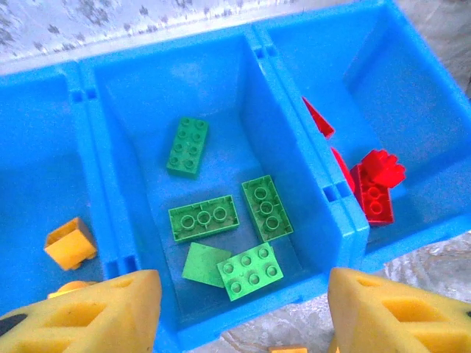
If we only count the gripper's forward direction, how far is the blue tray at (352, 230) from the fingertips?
9.5cm more.

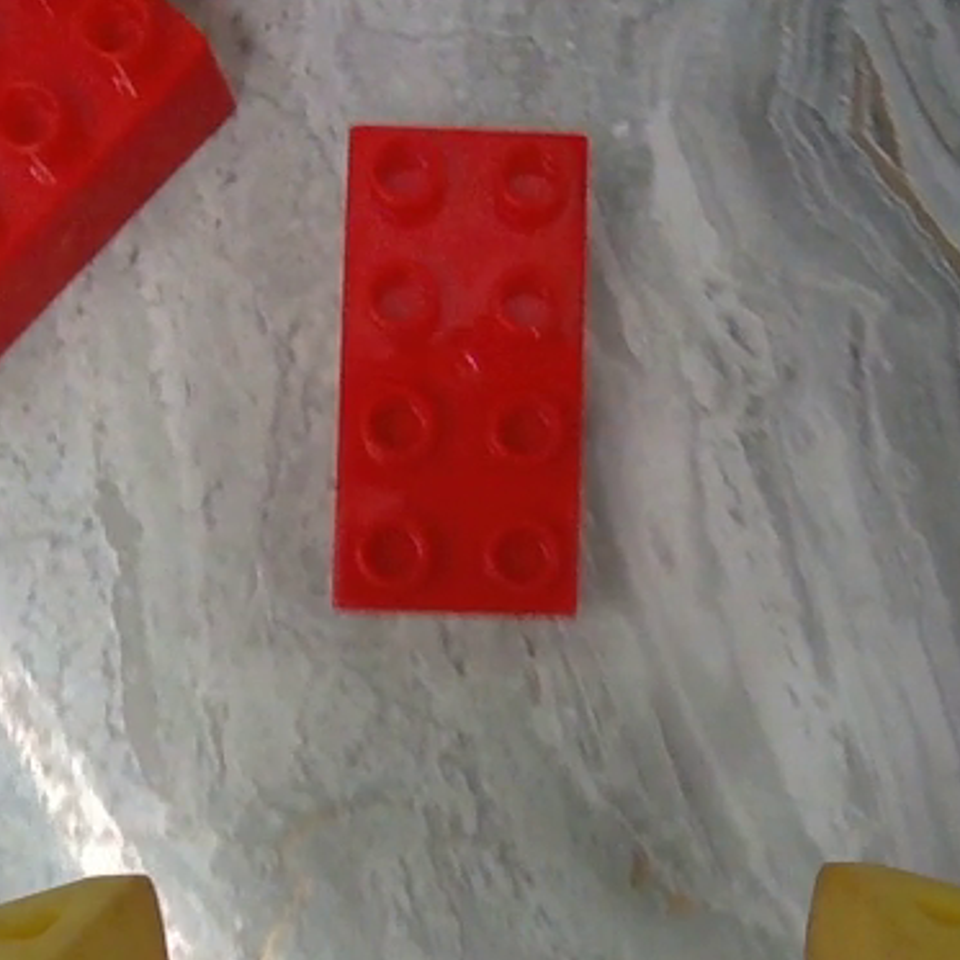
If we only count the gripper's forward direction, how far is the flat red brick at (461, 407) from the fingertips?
5.5cm more.

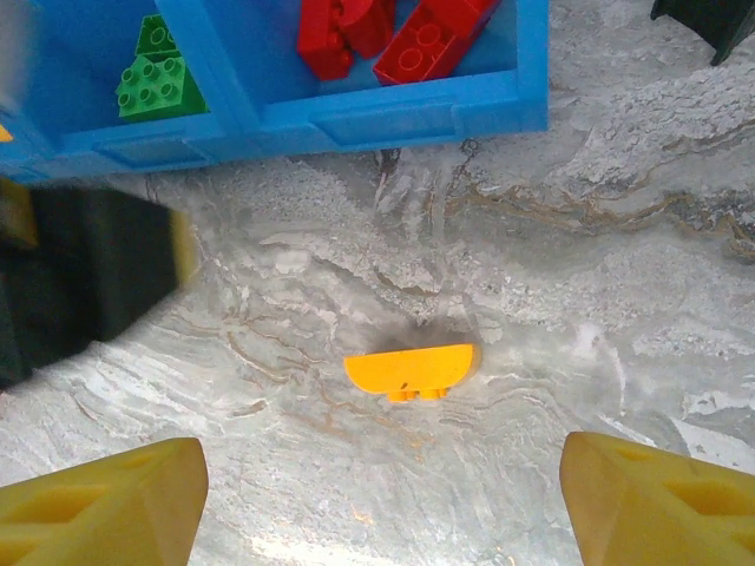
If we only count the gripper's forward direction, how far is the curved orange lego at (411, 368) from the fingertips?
10.8cm more.

